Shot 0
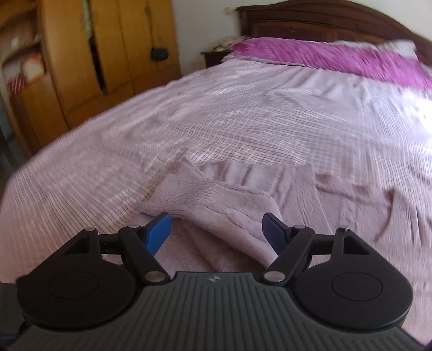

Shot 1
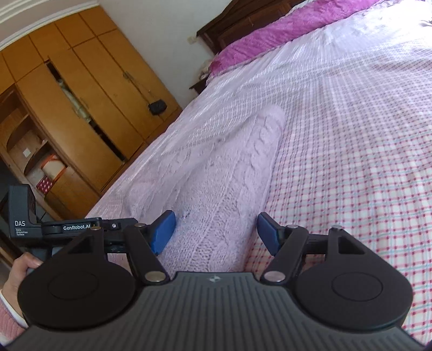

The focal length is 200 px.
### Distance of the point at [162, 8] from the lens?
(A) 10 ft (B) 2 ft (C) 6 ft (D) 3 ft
C

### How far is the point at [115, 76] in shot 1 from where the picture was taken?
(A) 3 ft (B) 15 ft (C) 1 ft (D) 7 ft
D

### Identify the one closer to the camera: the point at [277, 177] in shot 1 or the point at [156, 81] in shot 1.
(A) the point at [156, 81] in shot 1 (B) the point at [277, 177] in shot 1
B

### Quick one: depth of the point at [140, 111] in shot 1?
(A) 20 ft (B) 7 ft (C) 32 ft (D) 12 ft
B

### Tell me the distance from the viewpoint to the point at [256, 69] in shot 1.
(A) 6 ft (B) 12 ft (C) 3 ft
C

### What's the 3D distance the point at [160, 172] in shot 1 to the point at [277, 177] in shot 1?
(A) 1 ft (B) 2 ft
A

